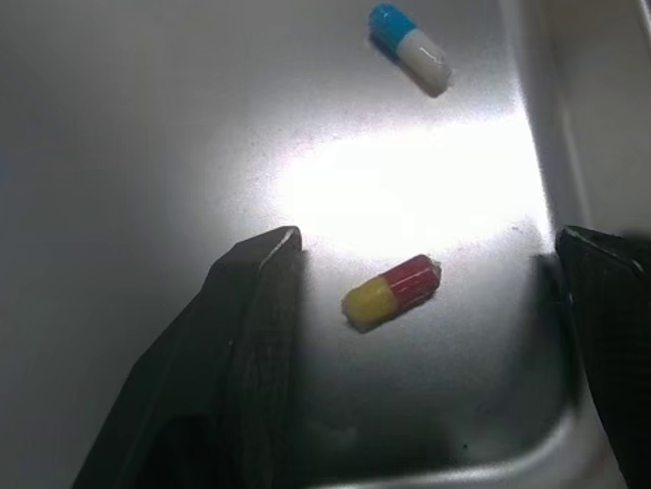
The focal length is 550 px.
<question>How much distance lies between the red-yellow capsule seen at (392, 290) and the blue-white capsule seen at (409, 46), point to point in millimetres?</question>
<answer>52</answer>
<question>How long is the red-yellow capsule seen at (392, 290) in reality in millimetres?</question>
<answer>20</answer>
